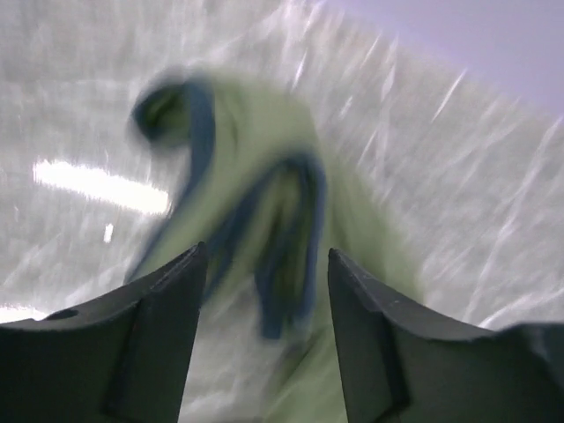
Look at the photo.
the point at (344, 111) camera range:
0.347 metres
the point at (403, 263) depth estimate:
0.360 metres
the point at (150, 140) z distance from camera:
0.299 metres
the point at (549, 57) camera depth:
0.342 metres
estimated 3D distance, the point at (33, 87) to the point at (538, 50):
0.462 metres
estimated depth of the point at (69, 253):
0.281 metres
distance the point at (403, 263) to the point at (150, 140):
0.275 metres
